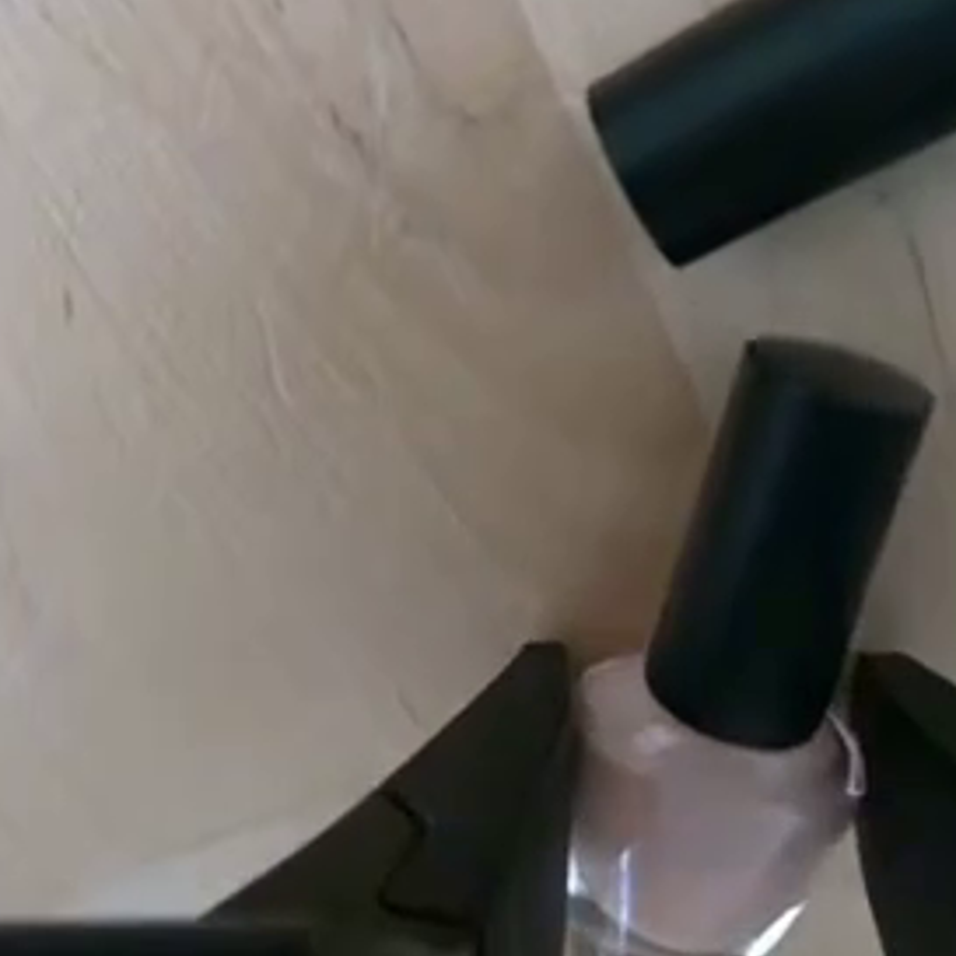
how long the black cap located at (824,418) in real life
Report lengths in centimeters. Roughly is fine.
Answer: Approximately 3 cm.
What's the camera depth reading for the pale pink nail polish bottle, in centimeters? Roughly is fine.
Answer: Approximately 9 cm.
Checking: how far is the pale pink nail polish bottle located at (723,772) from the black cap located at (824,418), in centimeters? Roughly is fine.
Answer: Approximately 3 cm.
